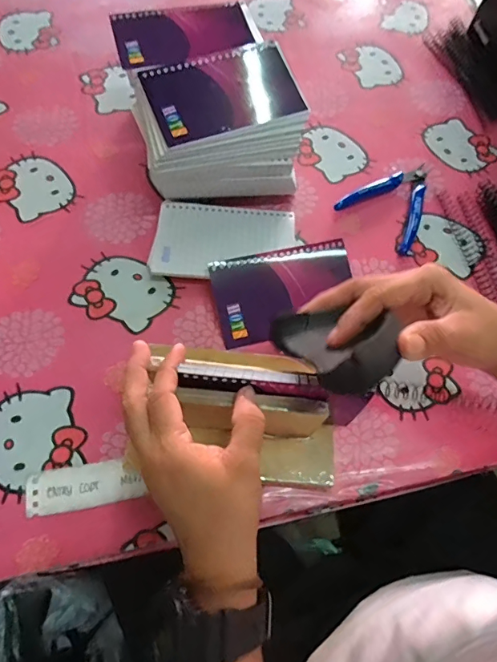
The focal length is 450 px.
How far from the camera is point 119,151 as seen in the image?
48.1 centimetres

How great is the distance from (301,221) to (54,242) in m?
0.247

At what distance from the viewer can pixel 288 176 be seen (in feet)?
1.399

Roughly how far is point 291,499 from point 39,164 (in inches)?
16.35

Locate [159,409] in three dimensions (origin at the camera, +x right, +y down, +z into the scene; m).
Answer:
(-0.054, 0.048, 0.273)

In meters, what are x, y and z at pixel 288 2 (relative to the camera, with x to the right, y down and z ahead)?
(0.054, -0.452, 0.615)

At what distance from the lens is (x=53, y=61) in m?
0.543

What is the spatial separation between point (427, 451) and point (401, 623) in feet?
0.418

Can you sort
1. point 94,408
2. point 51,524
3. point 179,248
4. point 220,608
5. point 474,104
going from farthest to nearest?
1. point 474,104
2. point 179,248
3. point 94,408
4. point 51,524
5. point 220,608

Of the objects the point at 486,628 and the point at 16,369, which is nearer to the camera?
the point at 486,628

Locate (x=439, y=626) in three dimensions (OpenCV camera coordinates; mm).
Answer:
(129, 199, 301)

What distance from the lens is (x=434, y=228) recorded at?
46.8 centimetres

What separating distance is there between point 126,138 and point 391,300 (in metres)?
0.357

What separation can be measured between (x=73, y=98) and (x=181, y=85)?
19.7 cm

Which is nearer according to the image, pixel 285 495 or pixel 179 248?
pixel 285 495

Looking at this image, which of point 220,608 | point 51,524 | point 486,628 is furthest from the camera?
point 51,524

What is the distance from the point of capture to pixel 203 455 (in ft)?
0.868

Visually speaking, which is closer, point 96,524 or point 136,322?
point 96,524

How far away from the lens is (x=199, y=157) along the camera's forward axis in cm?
39.0

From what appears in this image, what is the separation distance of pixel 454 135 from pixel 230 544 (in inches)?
20.10

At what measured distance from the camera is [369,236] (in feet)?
1.513

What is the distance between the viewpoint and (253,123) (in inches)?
15.27

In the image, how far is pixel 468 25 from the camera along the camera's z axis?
594mm
